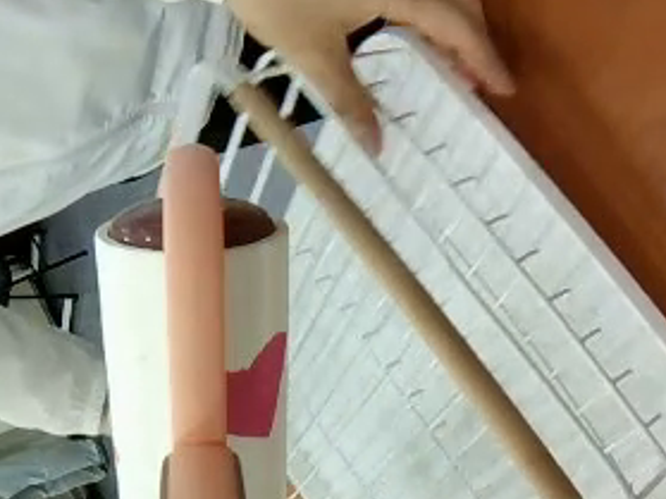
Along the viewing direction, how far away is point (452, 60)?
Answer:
approximately 476 mm
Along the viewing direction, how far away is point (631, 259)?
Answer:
approximately 440 mm
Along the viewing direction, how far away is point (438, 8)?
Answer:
approximately 430 mm
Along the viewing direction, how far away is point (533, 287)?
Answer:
approximately 455 mm
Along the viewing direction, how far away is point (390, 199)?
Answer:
approximately 568 mm
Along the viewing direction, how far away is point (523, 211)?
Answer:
approximately 459 mm
